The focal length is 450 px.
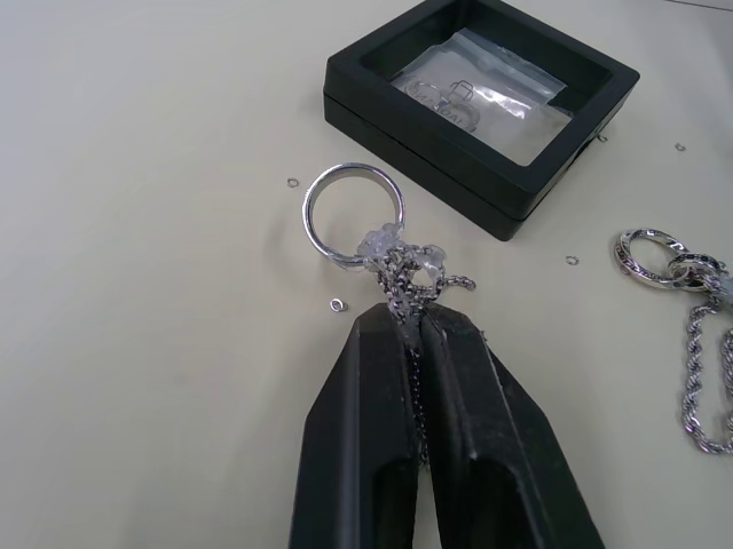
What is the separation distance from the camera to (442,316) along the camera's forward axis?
0.291ft

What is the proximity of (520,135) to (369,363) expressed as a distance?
3.92 inches

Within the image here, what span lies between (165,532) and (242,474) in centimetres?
1.7

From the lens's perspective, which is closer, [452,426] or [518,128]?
[452,426]

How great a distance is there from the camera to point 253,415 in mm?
96

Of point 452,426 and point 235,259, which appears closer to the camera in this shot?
point 452,426

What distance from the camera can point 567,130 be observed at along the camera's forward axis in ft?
0.404

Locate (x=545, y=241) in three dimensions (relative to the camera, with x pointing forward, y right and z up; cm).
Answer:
(12.8, 5.0, 0.9)

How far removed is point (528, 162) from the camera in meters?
0.135

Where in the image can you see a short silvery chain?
(403,267)

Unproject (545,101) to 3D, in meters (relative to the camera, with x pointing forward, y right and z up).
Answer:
(0.145, 0.057, 0.056)

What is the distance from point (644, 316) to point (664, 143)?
0.237ft

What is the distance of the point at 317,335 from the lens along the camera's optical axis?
0.107 metres

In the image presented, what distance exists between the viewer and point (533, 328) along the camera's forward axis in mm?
113

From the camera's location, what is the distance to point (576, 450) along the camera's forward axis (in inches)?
3.89

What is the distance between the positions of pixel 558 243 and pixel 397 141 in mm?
54

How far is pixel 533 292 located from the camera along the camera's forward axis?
0.391 ft

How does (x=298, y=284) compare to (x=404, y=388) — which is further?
(x=298, y=284)
